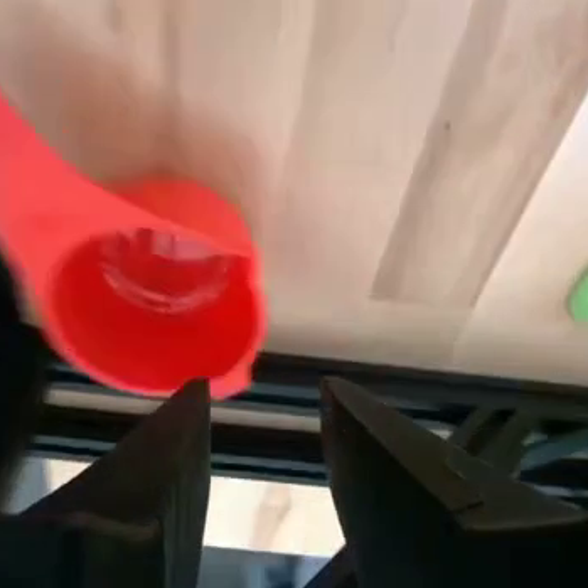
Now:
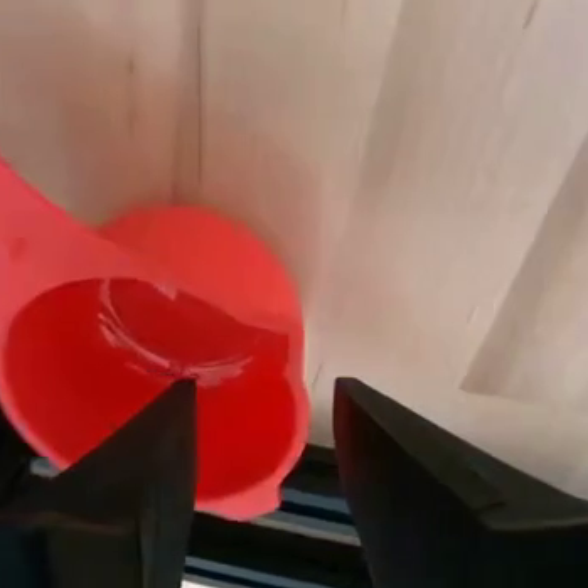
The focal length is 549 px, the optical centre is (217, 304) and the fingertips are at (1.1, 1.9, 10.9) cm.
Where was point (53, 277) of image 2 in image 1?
[86, 231]
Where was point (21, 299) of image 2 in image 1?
[69, 245]
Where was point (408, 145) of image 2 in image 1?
[322, 126]
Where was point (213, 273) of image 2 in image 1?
[193, 221]
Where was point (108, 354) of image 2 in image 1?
[113, 294]
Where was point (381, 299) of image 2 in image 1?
[309, 234]
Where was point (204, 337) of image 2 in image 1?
[187, 273]
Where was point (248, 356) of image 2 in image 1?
[220, 283]
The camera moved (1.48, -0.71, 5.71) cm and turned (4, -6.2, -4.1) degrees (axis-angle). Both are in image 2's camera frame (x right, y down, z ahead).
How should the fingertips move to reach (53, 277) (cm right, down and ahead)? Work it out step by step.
In image 1: (86, 231)
Lens distortion: small
With the camera's turn undone = (86, 231) rotated by (-4, 6.2, 4.1) degrees = (152, 264)
Parallax in x = 152 − 53 = 99 px
Pixels from centre = 152 − 217 = -65 px
Depth = (focal length × move right − pixels from centre × move ahead) ÷ parallax = (549 × 1.48 − (-65) × 5.71) ÷ 99 = (812.52 − (-371.15)) ÷ 99 = 1183.67 ÷ 99 = 12.0 cm
Right of the camera = (x − centre x) × depth ÷ focal length = (53 − 217) × 12.0 ÷ 549 = -3.6 cm
Down from the camera = (y − centre y) × depth ÷ focal length = (277 − 304) × 12.0 ÷ 549 = -0.6 cm
From the fingertips = (right, down, depth) − fingertips = (-3.6, -0.6, 12.0) − (1.1, 1.9, 10.9) = (-4.7, -2.5, 1.1) cm
Would closing now pinch that exact spot? no
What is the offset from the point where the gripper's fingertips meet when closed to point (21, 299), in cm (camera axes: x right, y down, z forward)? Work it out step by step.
In image 1: (69, 245)
Lens distortion: small
With the camera's turn undone = (69, 245) rotated by (-4, 6.2, 4.1) degrees = (135, 276)
Parallax in x = 135 − 21 = 114 px
Pixels from centre = 135 − 217 = -82 px
Depth = (focal length × move right − pixels from centre × move ahead) ÷ parallax = (549 × 1.48 − (-82) × 5.71) ÷ 114 = (812.52 − (-468.22)) ÷ 114 = 1280.74 ÷ 114 = 11.2 cm
Right of the camera = (x − centre x) × depth ÷ focal length = (21 − 217) × 11.2 ÷ 549 = -4.0 cm
Down from the camera = (y − centre y) × depth ÷ focal length = (299 − 304) × 11.2 ÷ 549 = -0.1 cm
From the fingertips = (right, down, depth) − fingertips = (-4.0, -0.1, 11.2) − (1.1, 1.9, 10.9) = (-5.1, -2.0, 0.3) cm
Would closing now pinch that exact spot? no
